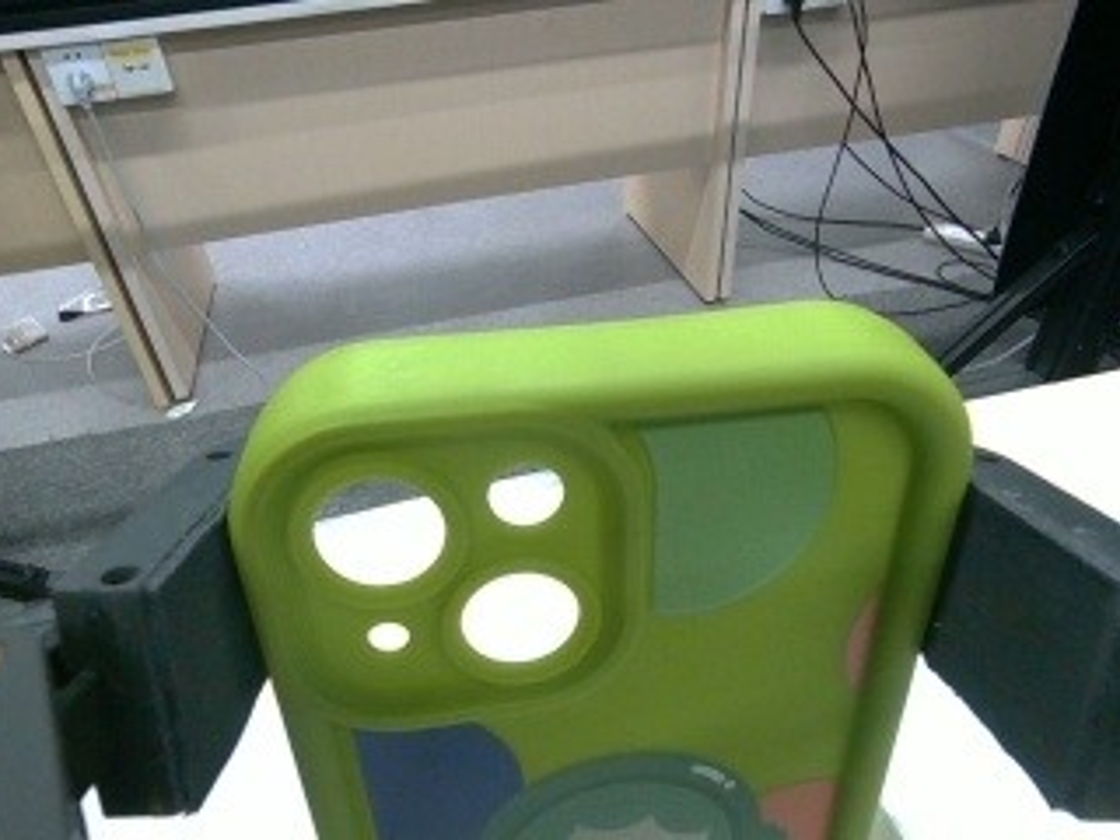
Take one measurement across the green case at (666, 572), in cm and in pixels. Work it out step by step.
Real size ≈ 7.5 cm
Opposite edges: (243, 572), (939, 572)
Apparent size = 939 - 243 = 696 px
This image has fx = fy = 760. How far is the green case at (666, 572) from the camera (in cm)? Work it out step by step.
Distance from the camera = focal length * real size / apparent size = 760 * 7.5 / 696 = 8.2 cm
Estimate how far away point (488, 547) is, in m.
0.080
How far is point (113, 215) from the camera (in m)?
1.331
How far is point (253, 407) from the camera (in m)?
1.570
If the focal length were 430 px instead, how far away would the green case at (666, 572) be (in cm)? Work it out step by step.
Distance from the camera = focal length * real size / apparent size = 430 * 7.5 / 696 = 4.6 cm
